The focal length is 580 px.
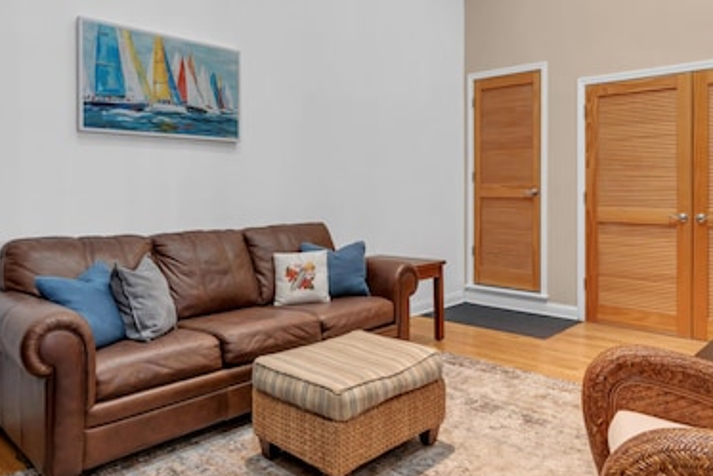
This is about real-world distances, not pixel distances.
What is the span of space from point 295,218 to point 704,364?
2933 mm

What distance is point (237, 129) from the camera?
12.3 ft

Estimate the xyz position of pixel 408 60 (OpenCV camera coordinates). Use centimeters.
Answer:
(45, -154, 493)

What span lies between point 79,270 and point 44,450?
904mm

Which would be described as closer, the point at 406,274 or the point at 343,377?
the point at 343,377

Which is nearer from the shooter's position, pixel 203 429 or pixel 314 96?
pixel 203 429

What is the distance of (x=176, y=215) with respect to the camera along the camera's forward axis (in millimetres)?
3514

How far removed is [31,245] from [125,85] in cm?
99

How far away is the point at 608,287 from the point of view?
4767 mm

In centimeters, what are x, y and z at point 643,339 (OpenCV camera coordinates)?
(214, 74, 441)

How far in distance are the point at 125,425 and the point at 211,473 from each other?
39 cm

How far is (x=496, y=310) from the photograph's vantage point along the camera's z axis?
532 cm

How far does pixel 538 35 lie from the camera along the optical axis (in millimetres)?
4911

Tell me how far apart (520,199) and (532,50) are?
131cm

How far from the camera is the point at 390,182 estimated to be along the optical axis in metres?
4.86

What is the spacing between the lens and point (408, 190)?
5.01 meters

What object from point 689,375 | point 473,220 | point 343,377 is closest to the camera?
point 689,375

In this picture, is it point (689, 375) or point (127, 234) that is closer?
point (689, 375)

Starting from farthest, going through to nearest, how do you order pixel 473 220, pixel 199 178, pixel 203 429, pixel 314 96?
pixel 473 220 > pixel 314 96 > pixel 199 178 > pixel 203 429

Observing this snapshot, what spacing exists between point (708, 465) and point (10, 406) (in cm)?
255

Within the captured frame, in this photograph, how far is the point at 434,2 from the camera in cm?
514

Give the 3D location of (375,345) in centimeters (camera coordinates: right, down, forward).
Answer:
(9, 48, 270)

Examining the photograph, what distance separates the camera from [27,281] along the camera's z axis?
272 cm
